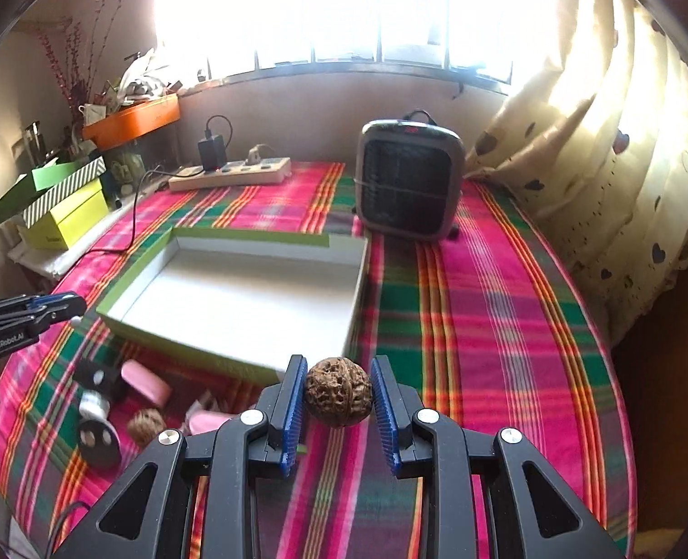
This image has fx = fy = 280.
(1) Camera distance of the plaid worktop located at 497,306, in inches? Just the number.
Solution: 9.7
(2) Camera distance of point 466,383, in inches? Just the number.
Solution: 7.4
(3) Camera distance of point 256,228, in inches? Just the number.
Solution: 13.7
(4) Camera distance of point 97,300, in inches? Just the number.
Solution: 10.0
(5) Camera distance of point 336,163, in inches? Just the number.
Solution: 21.4
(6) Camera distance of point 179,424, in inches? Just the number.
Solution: 6.3
